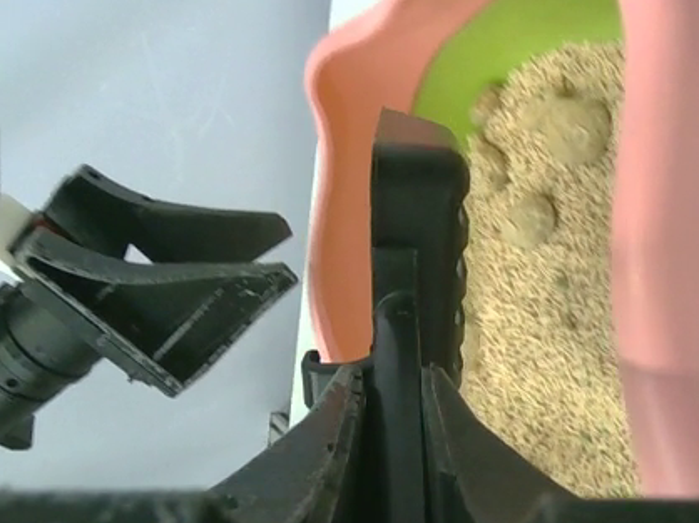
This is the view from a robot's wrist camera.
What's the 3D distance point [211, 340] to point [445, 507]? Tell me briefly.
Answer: Around 11.1 inches.
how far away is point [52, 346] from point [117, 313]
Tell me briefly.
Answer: Roughly 1.9 inches in a straight line.
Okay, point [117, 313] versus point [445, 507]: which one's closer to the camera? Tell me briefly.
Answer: Point [445, 507], by the look of it.
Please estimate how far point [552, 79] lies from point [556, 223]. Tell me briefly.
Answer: It comes to 3.2 inches.
